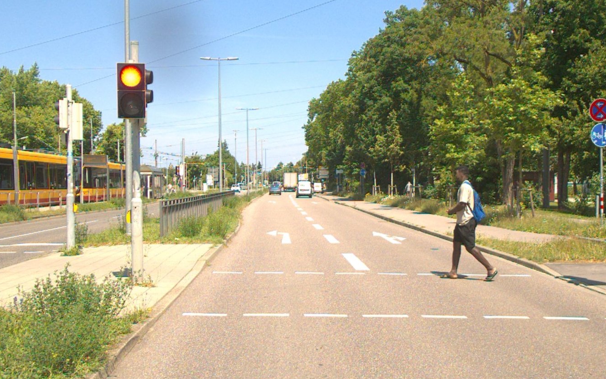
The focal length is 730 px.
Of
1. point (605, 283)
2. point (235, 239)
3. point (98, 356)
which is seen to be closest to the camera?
point (98, 356)

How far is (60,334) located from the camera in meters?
5.31

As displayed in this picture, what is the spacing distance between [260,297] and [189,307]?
3.89 feet

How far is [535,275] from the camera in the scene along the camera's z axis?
41.1 feet

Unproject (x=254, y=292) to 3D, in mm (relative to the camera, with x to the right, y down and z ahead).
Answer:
(-669, 1364, 10147)

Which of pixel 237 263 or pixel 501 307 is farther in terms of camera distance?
pixel 237 263

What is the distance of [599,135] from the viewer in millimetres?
19540

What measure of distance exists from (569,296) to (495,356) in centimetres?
401

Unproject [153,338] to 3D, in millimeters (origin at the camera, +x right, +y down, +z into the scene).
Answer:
(-1476, 1394, 7206)

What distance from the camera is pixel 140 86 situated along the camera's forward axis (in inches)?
400

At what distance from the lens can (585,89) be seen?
123ft

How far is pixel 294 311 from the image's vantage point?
8765 mm

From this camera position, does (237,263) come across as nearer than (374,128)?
Yes

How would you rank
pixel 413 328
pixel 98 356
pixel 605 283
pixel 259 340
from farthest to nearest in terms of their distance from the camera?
pixel 605 283 > pixel 413 328 > pixel 259 340 > pixel 98 356

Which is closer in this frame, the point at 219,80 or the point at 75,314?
the point at 75,314

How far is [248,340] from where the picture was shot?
724 cm

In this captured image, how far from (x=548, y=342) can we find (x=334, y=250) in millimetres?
9746

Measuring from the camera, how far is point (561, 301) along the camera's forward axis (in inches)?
386

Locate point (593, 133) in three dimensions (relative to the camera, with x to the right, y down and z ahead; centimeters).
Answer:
(776, -144, 1958)

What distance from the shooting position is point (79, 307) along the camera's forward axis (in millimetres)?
6026

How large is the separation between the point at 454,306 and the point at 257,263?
5538mm

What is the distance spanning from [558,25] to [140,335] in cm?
3805

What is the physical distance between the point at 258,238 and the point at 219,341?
44.3 feet
